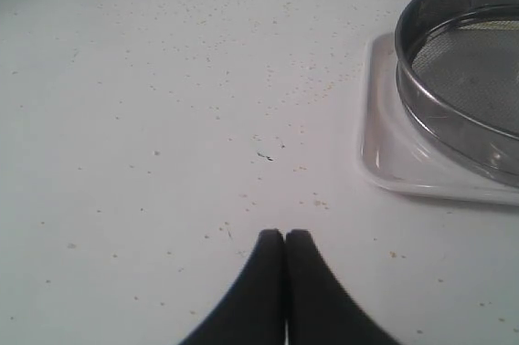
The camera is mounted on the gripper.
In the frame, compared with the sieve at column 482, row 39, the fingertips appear lower.
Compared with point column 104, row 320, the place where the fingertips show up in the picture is higher.
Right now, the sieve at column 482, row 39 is 35.2 cm from the gripper tips.
